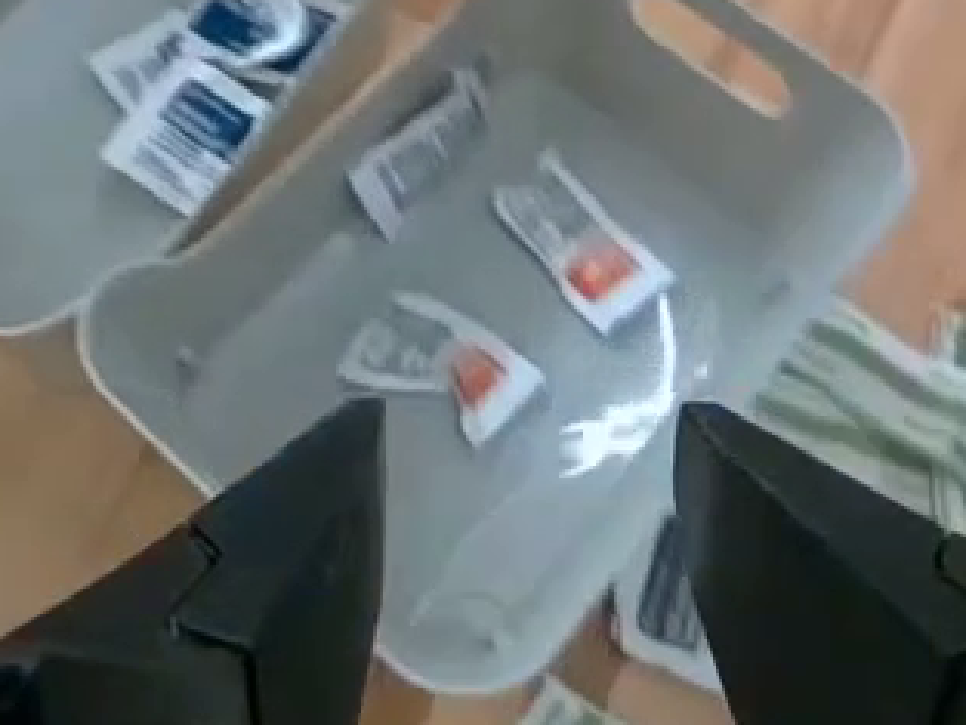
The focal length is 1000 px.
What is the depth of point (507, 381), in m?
0.313
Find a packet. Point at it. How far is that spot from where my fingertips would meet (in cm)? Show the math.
Where the fingertips would meet: pixel (534, 463), depth ≈ 11.0 cm
Packet: pixel (609, 276), depth ≈ 32.8 cm
Ahead = object depth - fingertip depth = 32.8 - 11.0 = 21.8 cm
Right of the fingertips ≈ 4.5 cm
Down from the fingertips ≈ -2.3 cm
Total distance = √(ahead² + right² + down²) = √(21.8² + 4.5² + (-2.3)²) = 22.4 cm
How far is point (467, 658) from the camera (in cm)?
28.0
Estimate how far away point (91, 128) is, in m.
0.346
